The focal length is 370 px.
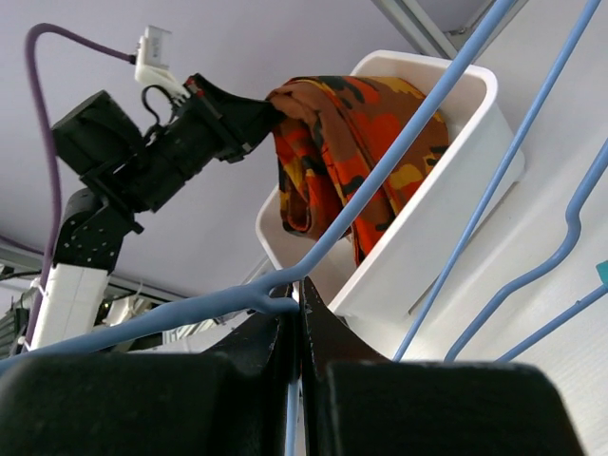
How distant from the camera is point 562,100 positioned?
48.7 cm

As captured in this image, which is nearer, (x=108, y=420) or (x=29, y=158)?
(x=108, y=420)

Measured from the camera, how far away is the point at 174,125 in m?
0.39

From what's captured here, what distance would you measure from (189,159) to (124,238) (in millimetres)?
444

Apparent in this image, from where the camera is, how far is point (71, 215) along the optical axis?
358 millimetres

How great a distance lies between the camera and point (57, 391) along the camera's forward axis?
0.102 feet

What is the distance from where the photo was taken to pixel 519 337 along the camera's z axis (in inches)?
16.67

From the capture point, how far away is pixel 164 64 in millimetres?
366

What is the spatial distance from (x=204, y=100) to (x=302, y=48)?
317 mm

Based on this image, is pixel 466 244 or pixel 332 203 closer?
pixel 332 203

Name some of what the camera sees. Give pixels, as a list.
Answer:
- blue hanger (390,155)

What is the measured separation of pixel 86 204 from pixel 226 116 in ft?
0.55

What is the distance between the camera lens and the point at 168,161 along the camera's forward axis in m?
0.39

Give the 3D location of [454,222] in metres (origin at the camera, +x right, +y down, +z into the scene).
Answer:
(0.186, -0.010, 0.458)

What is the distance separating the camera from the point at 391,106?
45.8cm

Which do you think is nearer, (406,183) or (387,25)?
(406,183)

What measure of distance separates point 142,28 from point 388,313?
54.3 centimetres

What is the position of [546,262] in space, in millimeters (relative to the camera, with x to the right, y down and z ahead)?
(281, 36, 427)
